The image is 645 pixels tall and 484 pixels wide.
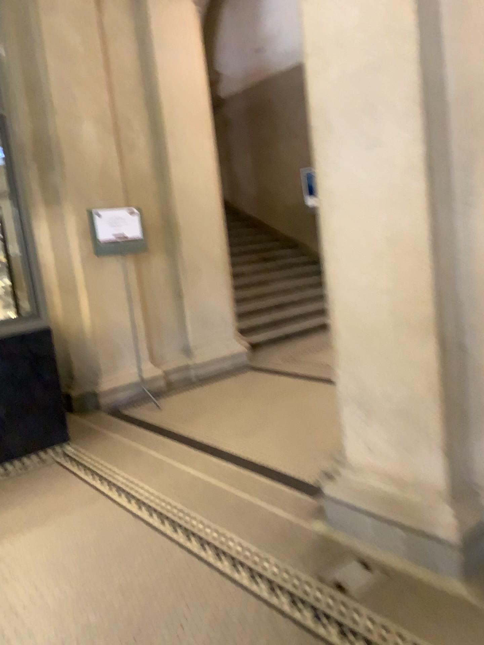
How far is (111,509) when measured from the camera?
10.1 feet

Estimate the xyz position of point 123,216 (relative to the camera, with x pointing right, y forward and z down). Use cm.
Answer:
(-106, 478, -92)

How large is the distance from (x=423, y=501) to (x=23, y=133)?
3648mm

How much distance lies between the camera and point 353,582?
217cm

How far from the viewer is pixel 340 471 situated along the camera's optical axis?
254cm

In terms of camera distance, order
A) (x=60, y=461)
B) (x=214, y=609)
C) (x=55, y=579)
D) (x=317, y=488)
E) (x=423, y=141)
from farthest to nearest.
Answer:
1. (x=60, y=461)
2. (x=317, y=488)
3. (x=55, y=579)
4. (x=214, y=609)
5. (x=423, y=141)

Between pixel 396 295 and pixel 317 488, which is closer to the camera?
pixel 396 295

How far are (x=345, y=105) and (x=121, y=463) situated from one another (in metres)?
2.71

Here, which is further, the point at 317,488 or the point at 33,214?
the point at 33,214

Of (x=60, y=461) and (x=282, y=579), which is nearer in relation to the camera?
(x=282, y=579)

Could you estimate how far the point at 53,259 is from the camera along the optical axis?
489 centimetres

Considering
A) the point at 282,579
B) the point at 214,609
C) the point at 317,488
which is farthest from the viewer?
the point at 317,488

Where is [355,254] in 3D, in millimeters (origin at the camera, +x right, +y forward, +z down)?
(470, 2260, -277)

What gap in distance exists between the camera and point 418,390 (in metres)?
2.15

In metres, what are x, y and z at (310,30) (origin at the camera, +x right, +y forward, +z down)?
(0.28, 2.27, -1.22)

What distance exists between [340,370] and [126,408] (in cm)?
298

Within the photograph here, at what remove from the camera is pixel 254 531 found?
2637 mm

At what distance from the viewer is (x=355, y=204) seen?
221 centimetres

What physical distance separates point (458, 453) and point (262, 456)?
1.65 meters

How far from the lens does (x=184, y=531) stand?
8.91 ft

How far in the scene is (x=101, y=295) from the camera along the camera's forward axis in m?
4.98

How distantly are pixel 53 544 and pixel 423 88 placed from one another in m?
2.67

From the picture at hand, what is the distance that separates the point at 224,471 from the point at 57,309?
2.48m
